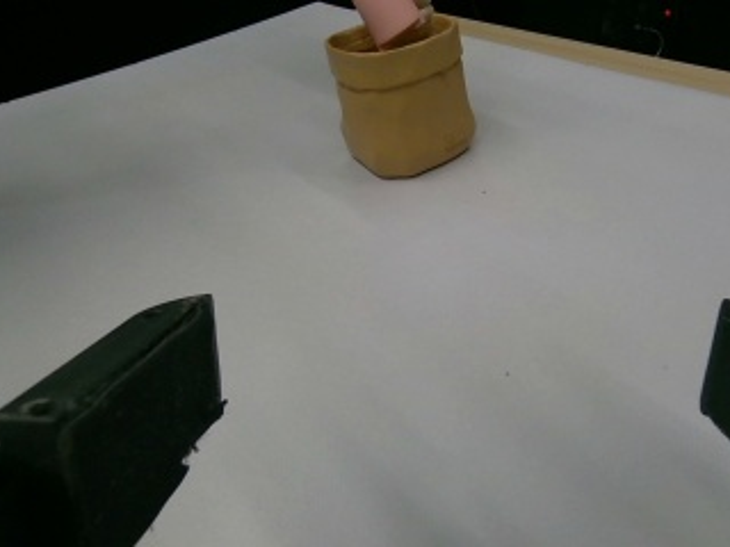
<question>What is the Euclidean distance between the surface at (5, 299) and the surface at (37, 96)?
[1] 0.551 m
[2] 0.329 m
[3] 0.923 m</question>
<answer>2</answer>
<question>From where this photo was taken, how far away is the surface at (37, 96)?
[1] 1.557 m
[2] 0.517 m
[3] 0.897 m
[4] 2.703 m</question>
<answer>2</answer>
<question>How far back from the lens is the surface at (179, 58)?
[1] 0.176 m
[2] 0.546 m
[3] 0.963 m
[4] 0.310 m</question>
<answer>2</answer>
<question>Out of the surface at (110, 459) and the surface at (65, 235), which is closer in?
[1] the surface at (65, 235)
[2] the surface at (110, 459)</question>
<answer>2</answer>
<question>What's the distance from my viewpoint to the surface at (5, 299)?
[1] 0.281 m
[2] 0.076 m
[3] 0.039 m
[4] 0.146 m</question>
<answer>1</answer>
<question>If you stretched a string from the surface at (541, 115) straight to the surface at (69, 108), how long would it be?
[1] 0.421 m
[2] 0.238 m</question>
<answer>1</answer>
